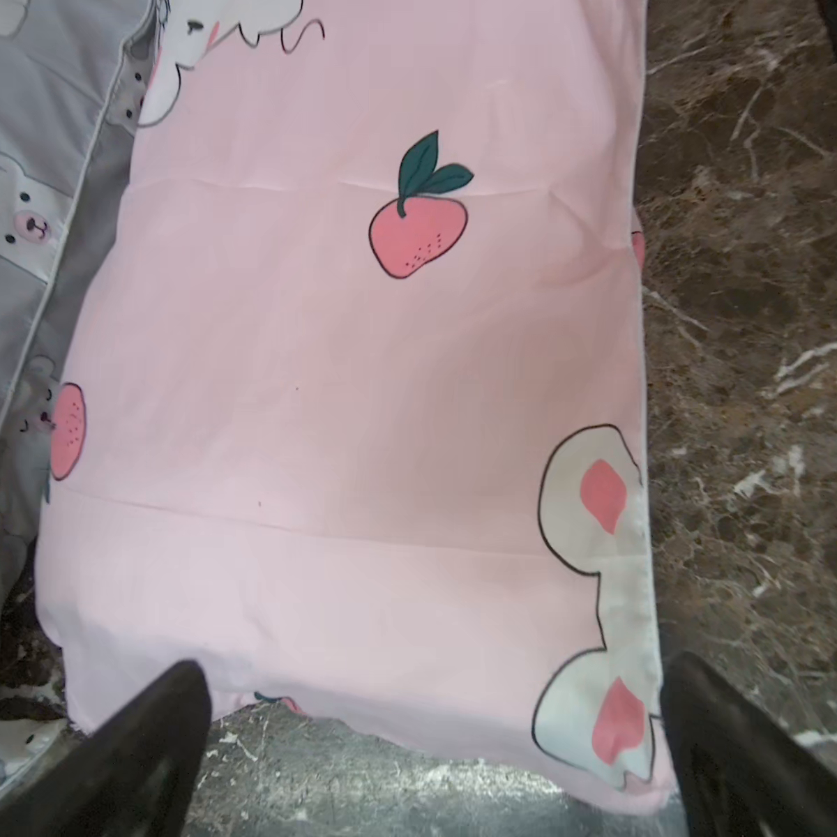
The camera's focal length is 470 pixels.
Am I to the right of the marble at 828,515, meaning I should slide left?
no

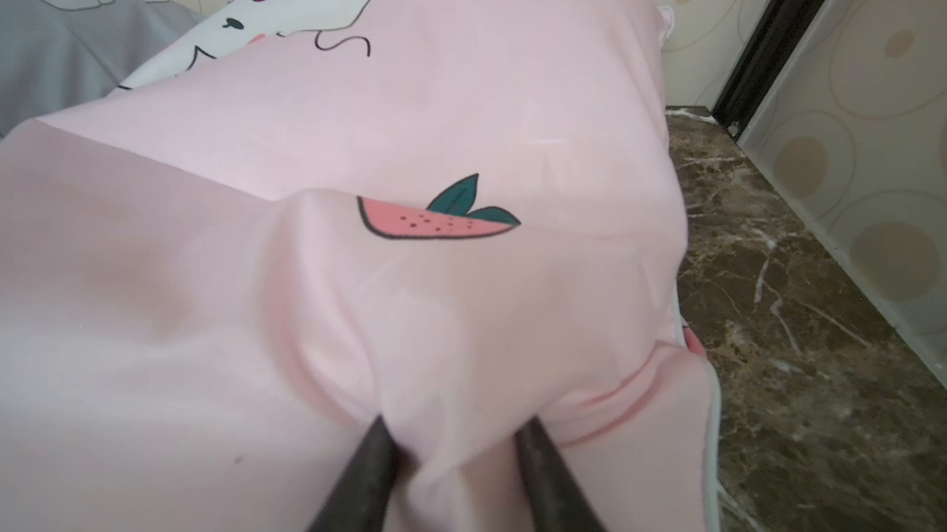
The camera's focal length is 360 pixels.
Am I to the right of the marble at 845,431, meaning I should slide left?
no

